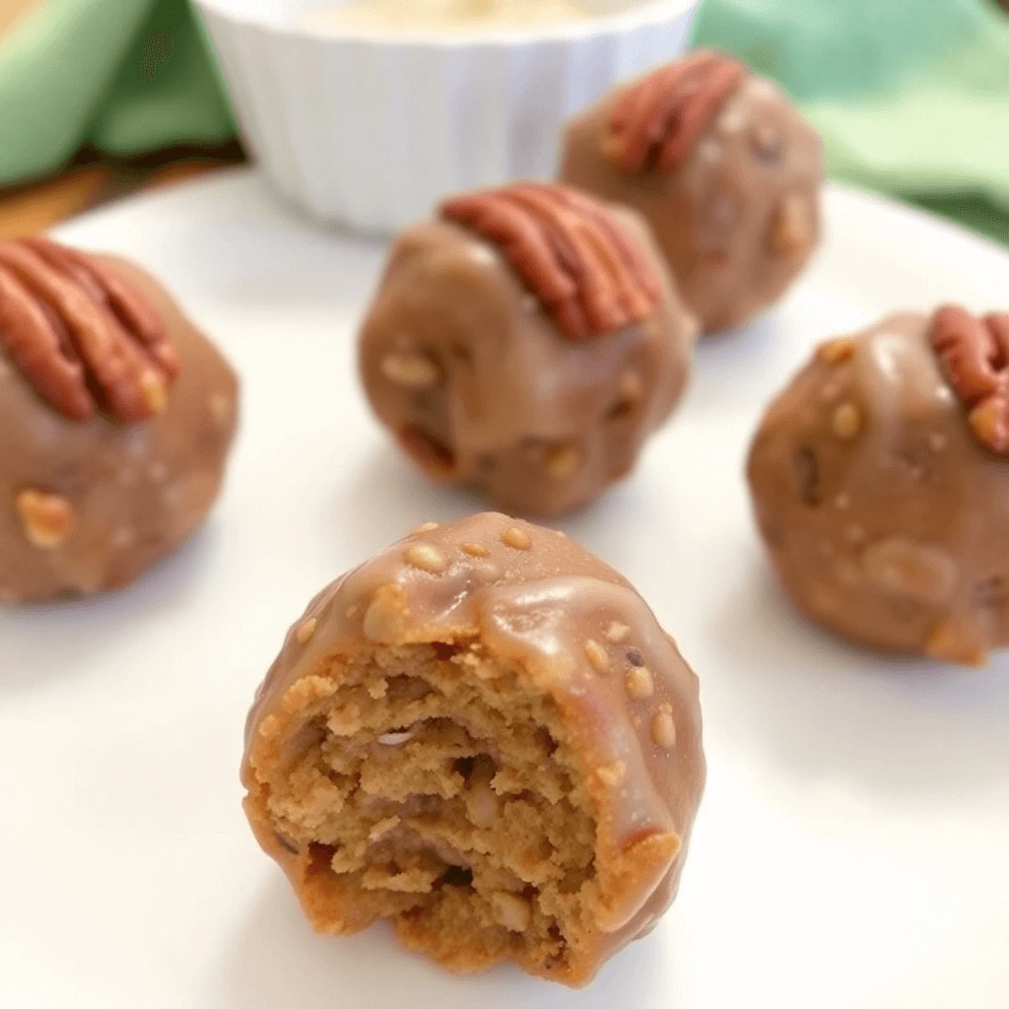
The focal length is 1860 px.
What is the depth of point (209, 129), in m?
0.32
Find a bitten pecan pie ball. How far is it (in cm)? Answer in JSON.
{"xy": [480, 752], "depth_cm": 16.1}
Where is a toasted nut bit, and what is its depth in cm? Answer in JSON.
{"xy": [791, 228], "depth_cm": 24.2}
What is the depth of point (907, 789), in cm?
18.7
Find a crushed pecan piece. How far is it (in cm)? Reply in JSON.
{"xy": [566, 253], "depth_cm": 20.8}
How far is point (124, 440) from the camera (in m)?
0.20
